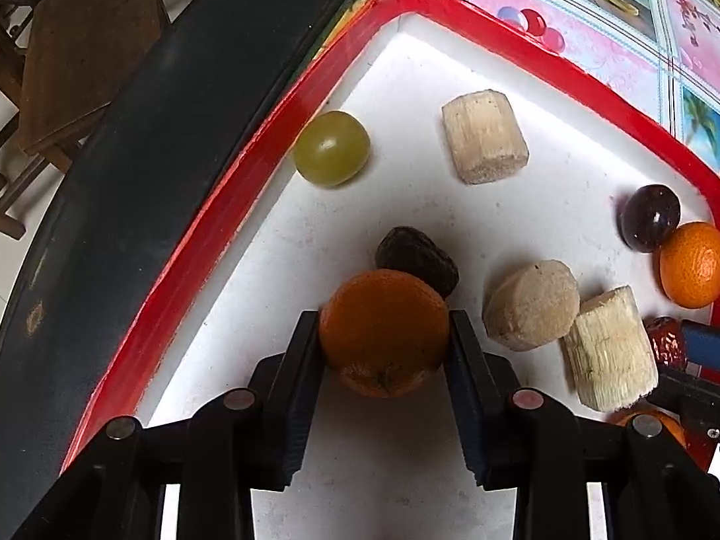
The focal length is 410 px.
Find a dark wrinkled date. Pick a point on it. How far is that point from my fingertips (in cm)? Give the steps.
Where the fingertips would meet: pixel (382, 323), depth ≈ 13.1 cm
Dark wrinkled date: pixel (416, 261), depth ≈ 12.2 cm
Forward = object depth − fingertip depth = 12.2 − 13.1 = -0.9 cm
Right of the fingertips ≈ 1.0 cm
Down from the fingertips ≈ -2.1 cm
Distance = √(forward² + right² + down²) = √((-0.9)² + 1.0² + (-2.1)²) = 2.5 cm
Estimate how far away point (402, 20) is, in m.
0.162
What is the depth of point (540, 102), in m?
0.167
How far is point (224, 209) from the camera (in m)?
0.115
